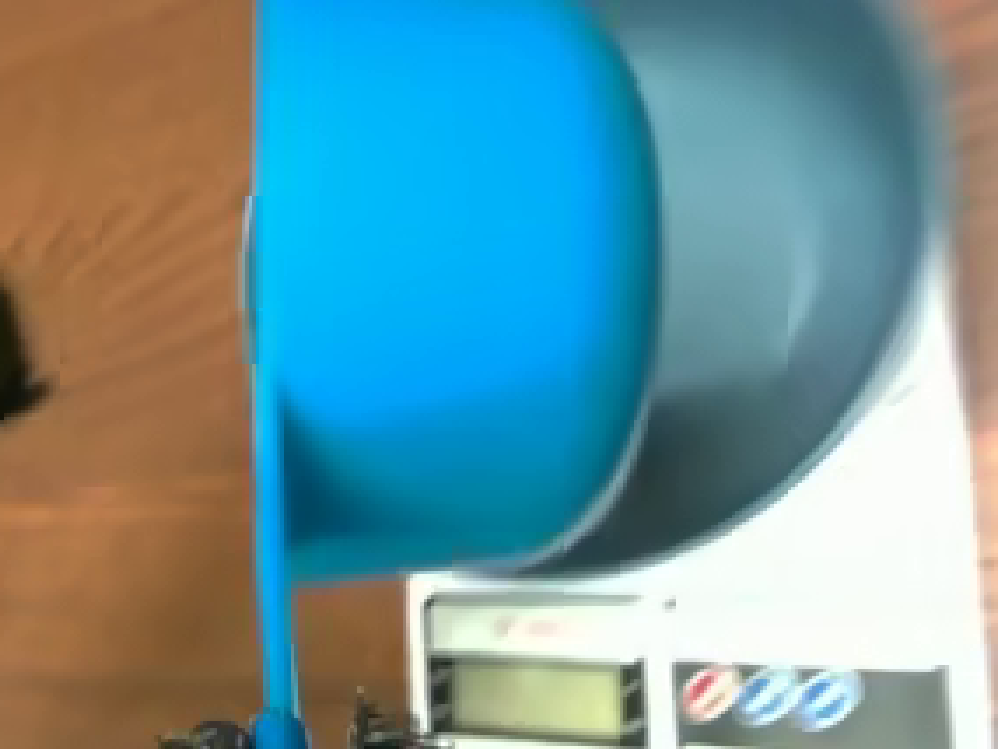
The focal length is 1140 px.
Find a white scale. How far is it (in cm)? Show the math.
Position in the image: (726, 694)
Opposite edges: (411, 618), (977, 569)
Apparent size = √((977 - 411)² + (618 - 569)²) = 568 px
Physical size ≈ 15.2 cm
Depth = focal length × physical size / apparent size = 1140 × 15.2 / 568 = 30.5 cm
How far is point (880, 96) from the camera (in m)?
0.240
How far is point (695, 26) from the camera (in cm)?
29.5
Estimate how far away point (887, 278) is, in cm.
24.9
